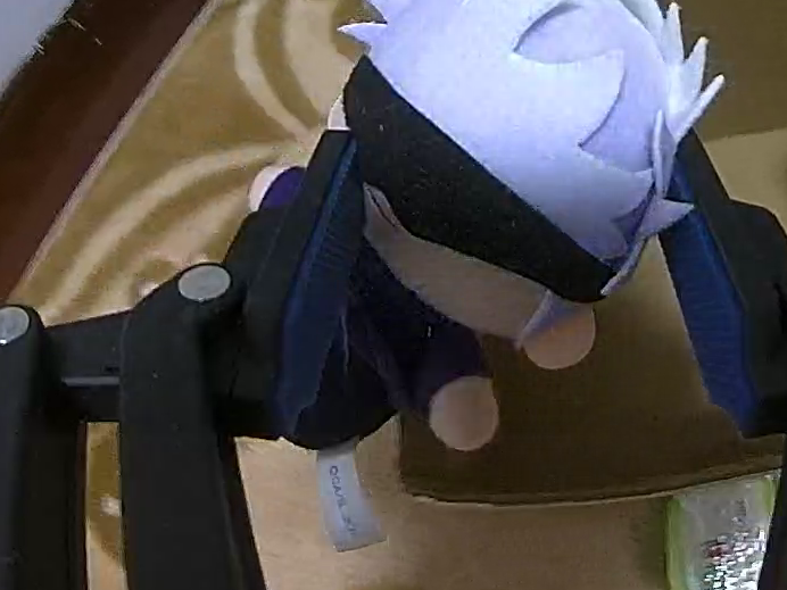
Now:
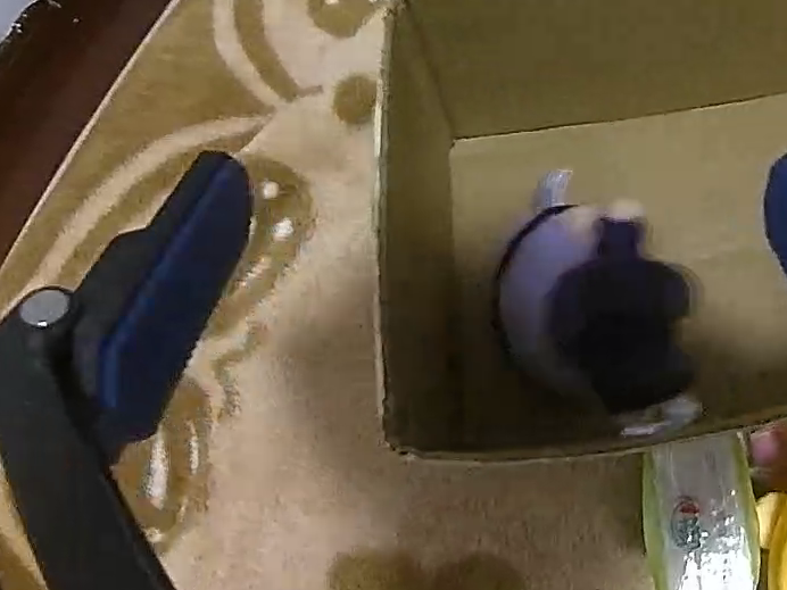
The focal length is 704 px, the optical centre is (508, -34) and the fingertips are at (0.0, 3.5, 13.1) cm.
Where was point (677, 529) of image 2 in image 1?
[703, 573]
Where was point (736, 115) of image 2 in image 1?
[769, 143]
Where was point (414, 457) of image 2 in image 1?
[429, 499]
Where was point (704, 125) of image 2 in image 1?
[735, 153]
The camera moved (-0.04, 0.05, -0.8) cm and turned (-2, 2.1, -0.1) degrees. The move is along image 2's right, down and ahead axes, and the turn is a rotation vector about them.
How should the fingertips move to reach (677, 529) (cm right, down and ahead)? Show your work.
In image 1: (703, 573)
Lens distortion: too large to triangulate
Estimated depth ≈ 13.8 cm
Right of the camera ≈ 4.5 cm
Down from the camera ≈ 15.0 cm
Offset = (right, down, depth) - fingertips = (4.5, 15.0, 13.8) - (0.0, 3.5, 13.1) = (4.5, 11.5, 0.7) cm
Between the fingers? no
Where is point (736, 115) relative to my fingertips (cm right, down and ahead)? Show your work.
In image 1: (769, 143)
Lens distortion: too large to triangulate
Estimated depth ≈ 29.6 cm
Right of the camera ≈ 10.1 cm
Down from the camera ≈ 6.6 cm
Offset = (right, down, depth) - fingertips = (10.1, 6.6, 29.6) - (0.0, 3.5, 13.1) = (10.1, 3.1, 16.5) cm
Between the fingers? no
